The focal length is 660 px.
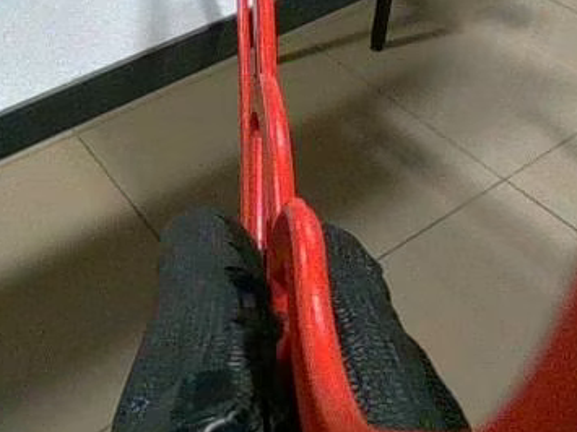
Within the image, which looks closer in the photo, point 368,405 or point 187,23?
point 368,405

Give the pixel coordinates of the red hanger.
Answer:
(252, 44)

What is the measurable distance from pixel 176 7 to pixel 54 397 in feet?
2.553

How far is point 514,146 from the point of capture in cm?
118.3

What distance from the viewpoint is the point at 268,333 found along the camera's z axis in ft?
0.219

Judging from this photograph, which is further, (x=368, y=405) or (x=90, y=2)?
(x=90, y=2)

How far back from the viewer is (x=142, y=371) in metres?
0.065

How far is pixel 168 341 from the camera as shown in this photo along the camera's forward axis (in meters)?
0.065

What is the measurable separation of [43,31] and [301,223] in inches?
5.96

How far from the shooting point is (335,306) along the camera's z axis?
0.223ft

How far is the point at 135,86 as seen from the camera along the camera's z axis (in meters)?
0.189

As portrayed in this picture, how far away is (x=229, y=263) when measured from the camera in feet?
0.244

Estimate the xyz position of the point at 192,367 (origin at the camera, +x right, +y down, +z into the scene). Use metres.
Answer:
(-0.009, 0.014, 0.061)

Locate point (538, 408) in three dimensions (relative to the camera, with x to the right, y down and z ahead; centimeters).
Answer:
(1.8, 1.4, 4.9)

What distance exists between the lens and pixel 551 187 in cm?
111.7
